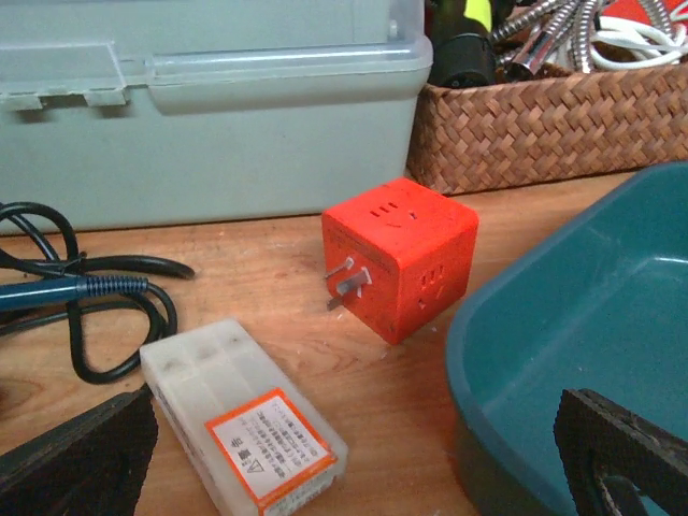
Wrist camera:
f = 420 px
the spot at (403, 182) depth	9.4 inches.
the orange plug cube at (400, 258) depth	7.4 inches.
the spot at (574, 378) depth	7.8 inches.
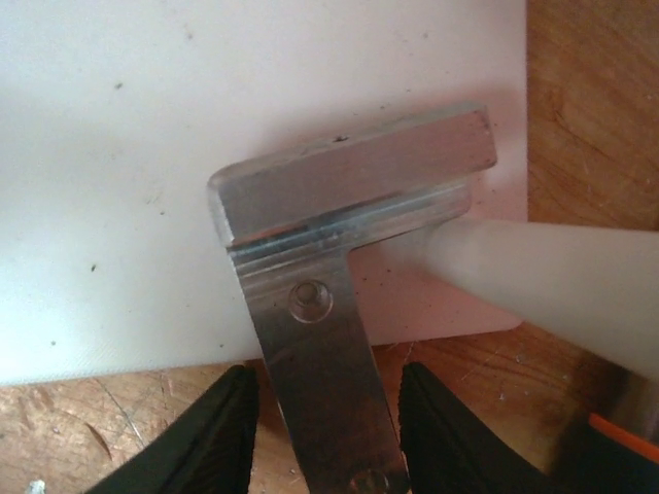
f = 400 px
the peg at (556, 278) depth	2.1 inches.
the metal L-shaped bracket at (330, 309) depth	3.1 inches.
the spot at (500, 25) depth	3.5 inches.
